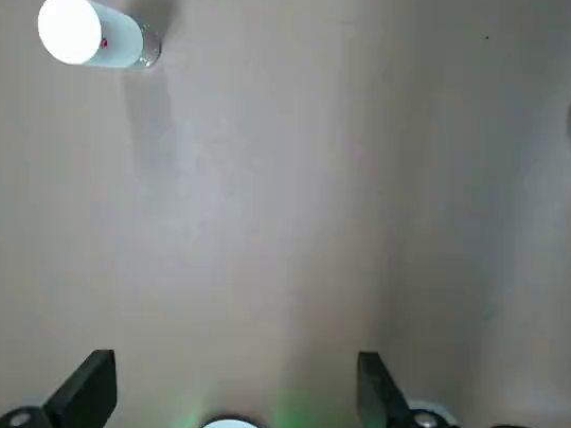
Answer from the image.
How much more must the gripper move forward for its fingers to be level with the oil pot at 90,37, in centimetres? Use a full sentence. For the fingertips to be even with the oil pot at 90,37, the arm must advance 23.6 centimetres.
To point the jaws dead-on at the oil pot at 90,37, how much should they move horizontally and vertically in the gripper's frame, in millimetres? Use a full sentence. The alignment correction needed for the oil pot at 90,37 in the gripper's frame is 150 millimetres left and 191 millimetres up.
